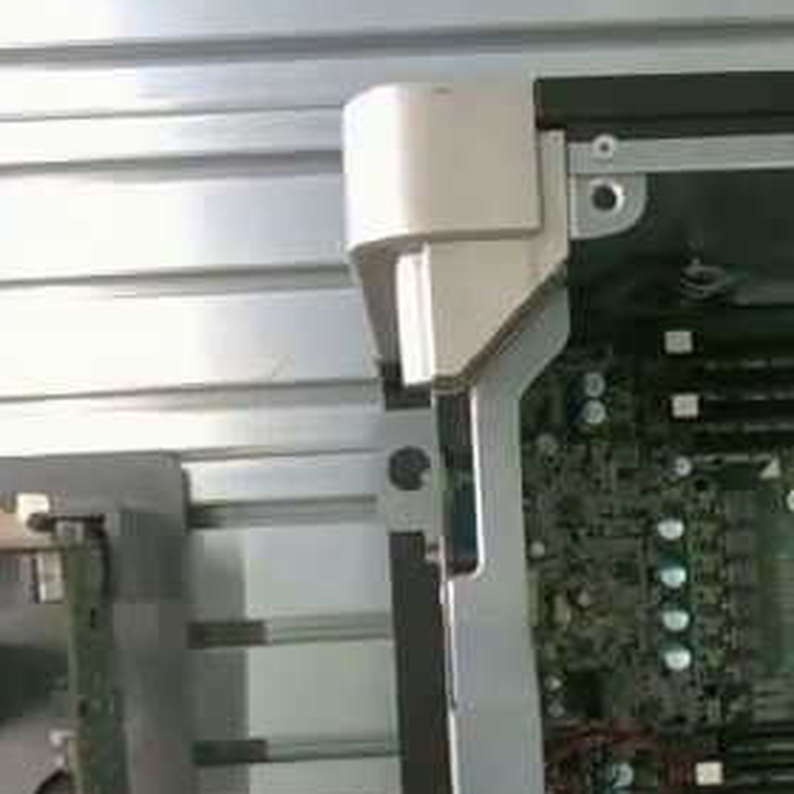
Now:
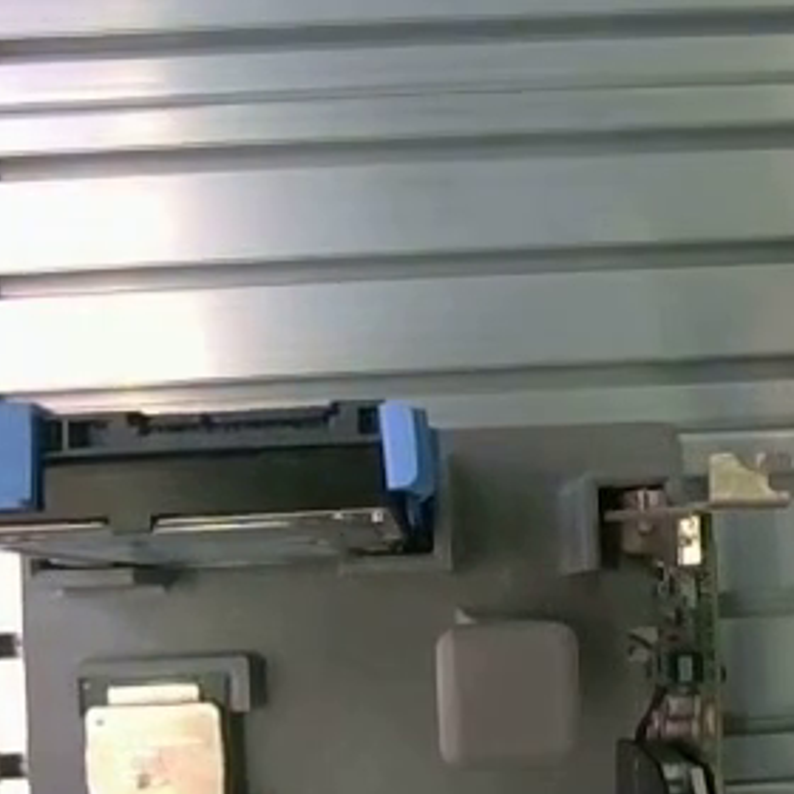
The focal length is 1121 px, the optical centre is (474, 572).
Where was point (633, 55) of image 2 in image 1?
[147, 85]
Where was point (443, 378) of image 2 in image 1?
out of view
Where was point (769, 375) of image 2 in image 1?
[280, 404]
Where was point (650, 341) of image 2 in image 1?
[158, 370]
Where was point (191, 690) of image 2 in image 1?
out of view
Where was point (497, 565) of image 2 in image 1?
out of view
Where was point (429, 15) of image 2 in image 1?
out of view
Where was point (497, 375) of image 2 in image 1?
[5, 405]
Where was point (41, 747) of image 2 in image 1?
out of view
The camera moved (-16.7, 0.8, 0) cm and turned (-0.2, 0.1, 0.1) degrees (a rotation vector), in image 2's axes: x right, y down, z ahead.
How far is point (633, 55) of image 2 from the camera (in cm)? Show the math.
Match in image 1: (147, 85)
Lens distortion: small
With the camera's turn undone = (147, 85) rotated by (0.2, -0.1, -0.1) degrees = (144, 81)
Parallax in x = 144 - 633 = -489 px
Pixels from centre = 144 - 474 = -330 px
Depth = (focal length * move right - pixels from centre * move ahead) / parallax = (1121 * (-16.7) - (-330) * 0) / (-489) = (-18720.7 - 0) / (-489) = -18720.7 / (-489) = 38.3 cm
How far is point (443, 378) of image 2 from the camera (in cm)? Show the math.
Match in image 1: out of view, so can't triangulate
Depth ≈ 37.5 cm
